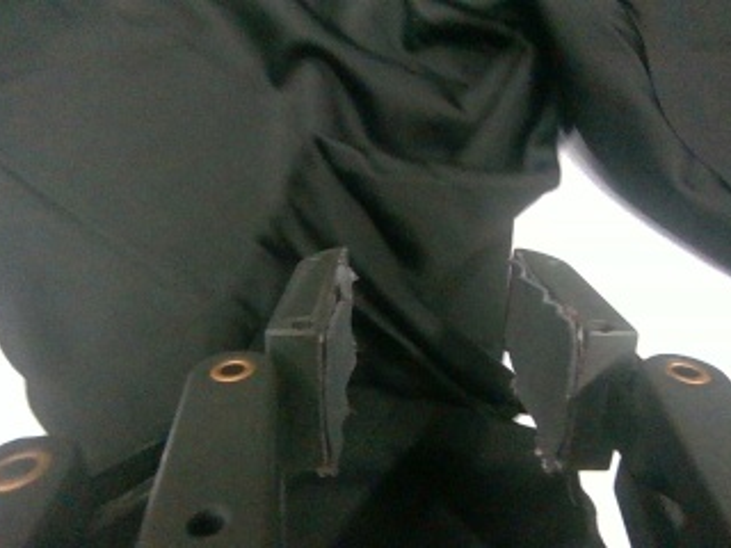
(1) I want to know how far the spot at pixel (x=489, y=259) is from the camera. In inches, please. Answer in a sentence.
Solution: Along the camera's viewing axis, the spot at pixel (x=489, y=259) is 5.5in out.
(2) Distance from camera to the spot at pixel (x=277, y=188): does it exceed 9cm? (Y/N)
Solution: Y.
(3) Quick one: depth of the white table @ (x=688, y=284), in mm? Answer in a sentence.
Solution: The white table @ (x=688, y=284) appears at a camera distance of 146mm.
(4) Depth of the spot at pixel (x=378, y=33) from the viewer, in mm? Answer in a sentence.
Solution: The camera sees the spot at pixel (x=378, y=33) at a depth of 177mm.
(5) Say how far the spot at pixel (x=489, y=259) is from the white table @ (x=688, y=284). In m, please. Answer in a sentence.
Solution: The real-world distance between the spot at pixel (x=489, y=259) and the white table @ (x=688, y=284) is approximately 0.064m.
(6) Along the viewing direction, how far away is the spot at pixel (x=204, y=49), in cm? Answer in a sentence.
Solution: The range from the camera to the spot at pixel (x=204, y=49) is 17.9cm.
